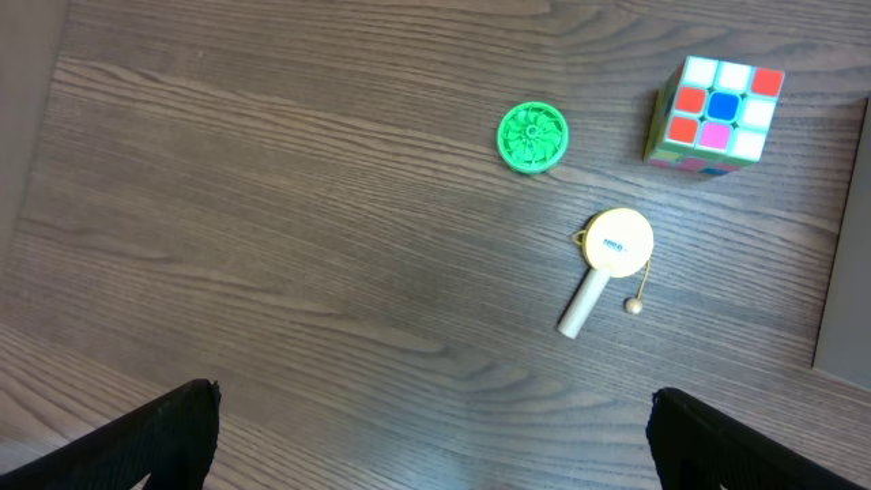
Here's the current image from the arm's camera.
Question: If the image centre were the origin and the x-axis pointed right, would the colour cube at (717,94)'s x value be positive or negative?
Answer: positive

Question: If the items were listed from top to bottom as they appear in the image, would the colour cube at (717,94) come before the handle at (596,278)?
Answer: yes

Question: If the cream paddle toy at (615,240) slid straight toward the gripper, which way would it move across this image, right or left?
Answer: left

